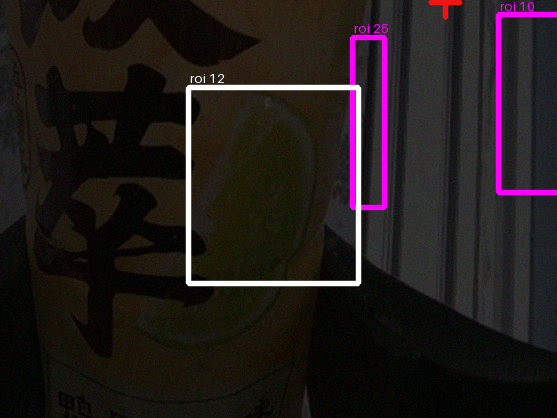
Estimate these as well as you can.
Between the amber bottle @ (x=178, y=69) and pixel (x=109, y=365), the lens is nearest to the amber bottle @ (x=178, y=69).
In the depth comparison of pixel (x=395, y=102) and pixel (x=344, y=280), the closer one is pixel (x=344, y=280).
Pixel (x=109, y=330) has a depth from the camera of 0.102 m.
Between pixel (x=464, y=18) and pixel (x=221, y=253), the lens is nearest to pixel (x=221, y=253).
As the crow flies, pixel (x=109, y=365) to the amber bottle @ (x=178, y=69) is 0.049 m.
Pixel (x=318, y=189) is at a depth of 0.102 m.
